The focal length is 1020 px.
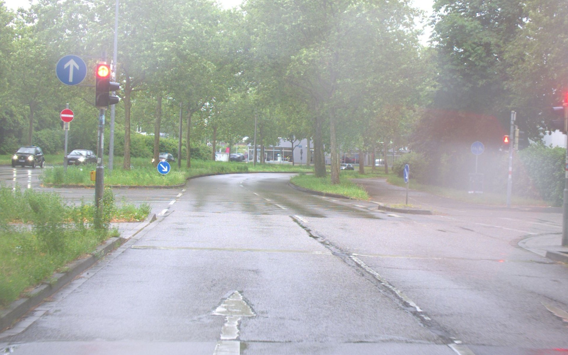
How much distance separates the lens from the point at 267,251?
1634cm

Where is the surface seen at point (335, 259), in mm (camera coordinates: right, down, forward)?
(796, 1253, 15800)

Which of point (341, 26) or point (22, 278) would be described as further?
point (341, 26)

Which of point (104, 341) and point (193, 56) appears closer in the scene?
point (104, 341)

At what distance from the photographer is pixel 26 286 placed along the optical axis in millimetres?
9544

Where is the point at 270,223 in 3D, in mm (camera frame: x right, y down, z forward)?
(-316, 1050, 23171)

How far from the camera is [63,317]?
894 centimetres

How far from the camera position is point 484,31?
2235 inches

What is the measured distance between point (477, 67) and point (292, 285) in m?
44.1

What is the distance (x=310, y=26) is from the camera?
5062 cm

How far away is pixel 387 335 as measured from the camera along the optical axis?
8908 mm

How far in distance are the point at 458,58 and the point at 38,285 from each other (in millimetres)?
47077

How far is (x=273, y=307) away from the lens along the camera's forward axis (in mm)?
10343

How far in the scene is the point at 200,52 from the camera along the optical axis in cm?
5681

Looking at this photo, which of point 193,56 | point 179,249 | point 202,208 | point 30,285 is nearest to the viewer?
point 30,285

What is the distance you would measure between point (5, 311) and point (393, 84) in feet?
149

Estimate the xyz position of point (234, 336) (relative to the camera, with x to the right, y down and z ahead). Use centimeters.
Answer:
(-42, 134, 870)

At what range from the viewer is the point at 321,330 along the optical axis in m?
8.99

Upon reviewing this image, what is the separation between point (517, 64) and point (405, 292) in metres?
45.5

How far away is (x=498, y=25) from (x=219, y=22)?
51.9ft

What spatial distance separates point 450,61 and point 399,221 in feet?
99.5

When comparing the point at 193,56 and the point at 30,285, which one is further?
the point at 193,56

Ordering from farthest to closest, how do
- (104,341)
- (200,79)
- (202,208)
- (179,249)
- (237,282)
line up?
1. (200,79)
2. (202,208)
3. (179,249)
4. (237,282)
5. (104,341)
